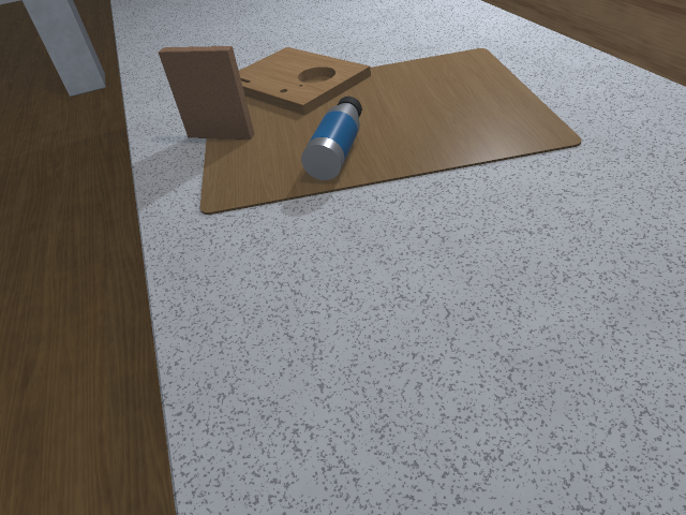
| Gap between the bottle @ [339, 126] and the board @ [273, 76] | 5.6 cm |
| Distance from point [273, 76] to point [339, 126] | 23.7 cm |
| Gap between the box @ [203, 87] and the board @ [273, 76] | 6.8 cm |
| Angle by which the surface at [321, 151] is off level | 89 deg |
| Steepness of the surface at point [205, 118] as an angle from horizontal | 90 deg |
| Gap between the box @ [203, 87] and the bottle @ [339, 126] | 9.5 cm |
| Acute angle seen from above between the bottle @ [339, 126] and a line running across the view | 75 deg |
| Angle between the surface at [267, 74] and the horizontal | 0 deg |
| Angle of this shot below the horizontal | 42 deg |
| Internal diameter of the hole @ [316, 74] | 5.4 cm |
